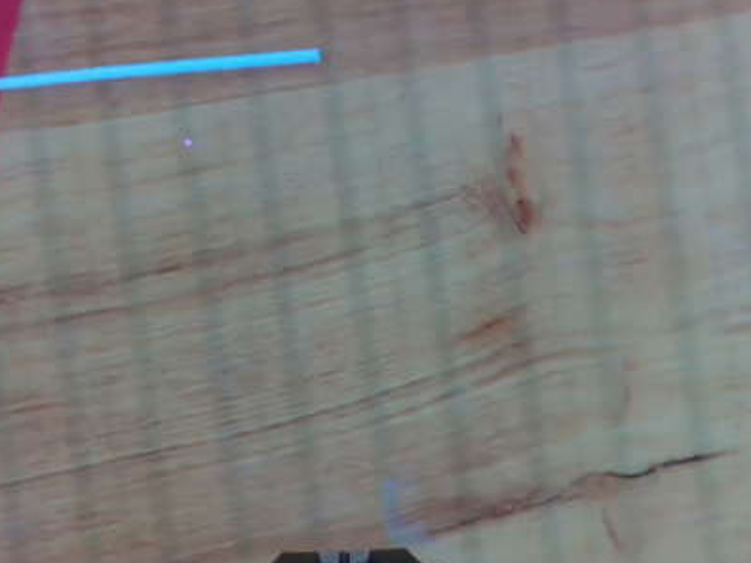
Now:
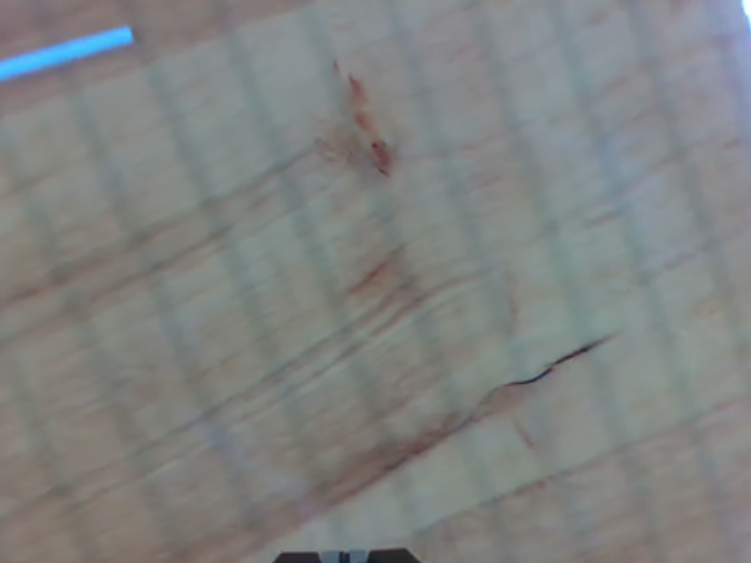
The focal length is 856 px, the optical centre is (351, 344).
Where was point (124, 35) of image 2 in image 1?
[312, 54]
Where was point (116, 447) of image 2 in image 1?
[209, 428]
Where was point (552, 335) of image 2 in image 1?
[662, 433]
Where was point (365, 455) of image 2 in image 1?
[439, 502]
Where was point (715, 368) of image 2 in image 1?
out of view
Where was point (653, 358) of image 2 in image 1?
out of view
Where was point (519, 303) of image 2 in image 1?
[634, 391]
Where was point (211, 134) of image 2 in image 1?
[368, 160]
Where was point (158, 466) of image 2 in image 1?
[242, 457]
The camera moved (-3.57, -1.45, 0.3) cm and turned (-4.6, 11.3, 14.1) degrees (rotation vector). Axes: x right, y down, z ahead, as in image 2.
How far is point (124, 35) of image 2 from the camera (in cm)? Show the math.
In image 1: (312, 54)
Lens distortion: small
Without the rotation = (312, 54) rotated by (4.6, -11.3, -14.1) degrees = (52, 4)
Shift in x = 52 - 124 = -72 px
Pixels from centre = 52 - 351 = -299 px
Depth = (focal length × move right - pixels from centre × move ahead) / shift = (856 × (-3.57) - (-299) × 0.3) / (-72) = (-3055.92 - (-89.7)) / (-72) = -2966.22 / (-72) = 41.2 cm
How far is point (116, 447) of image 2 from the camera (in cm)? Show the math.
In image 1: (209, 428)
Lens distortion: small
Without the rotation = (209, 428) rotated by (4.6, -11.3, -14.1) degrees = (48, 417)
Shift in x = 48 - 116 = -68 px
Pixels from centre = 48 - 351 = -303 px
Depth = (focal length × move right - pixels from centre × move ahead) / shift = (856 × (-3.57) - (-303) × 0.3) / (-68) = (-3055.92 - (-90.9)) / (-68) = -2965.02 / (-68) = 43.6 cm
